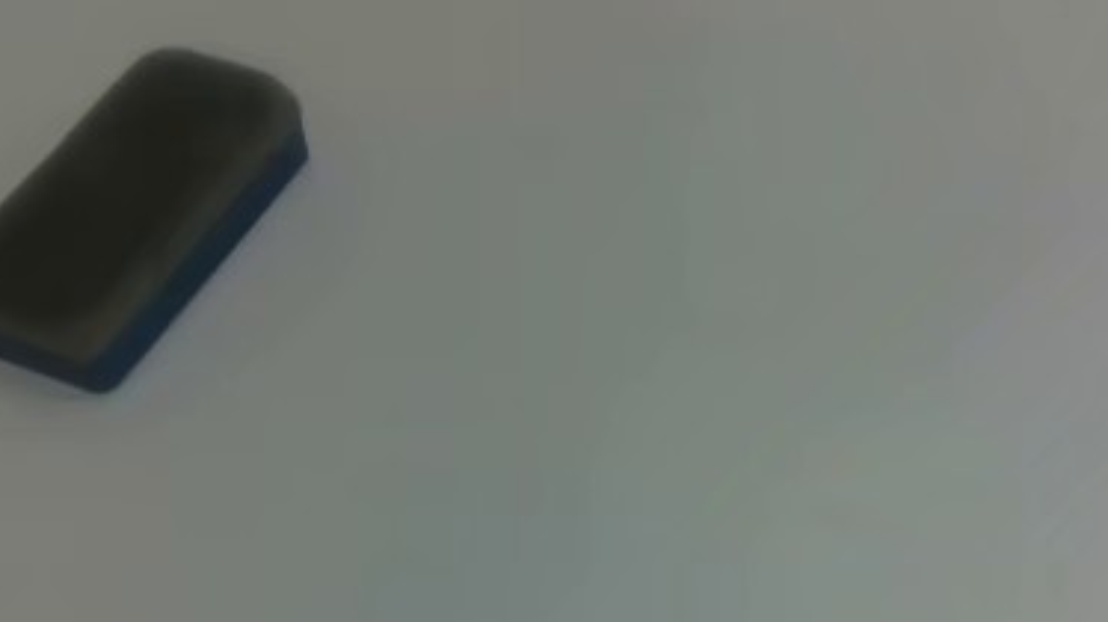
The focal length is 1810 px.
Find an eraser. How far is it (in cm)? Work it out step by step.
Pixel: (66, 285)
Edges: (4, 359), (248, 69)
Size in the image = sqrt((248 - 4)^2 + (359 - 69)^2) = 379 px
Actual size ≈ 11.1 cm
Distance from the camera = focal length * actual size / size in the image = 1810 * 11.1 / 379 = 53.0 cm
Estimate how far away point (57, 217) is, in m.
0.50
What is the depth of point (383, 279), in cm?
50.2
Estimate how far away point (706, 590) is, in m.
0.44
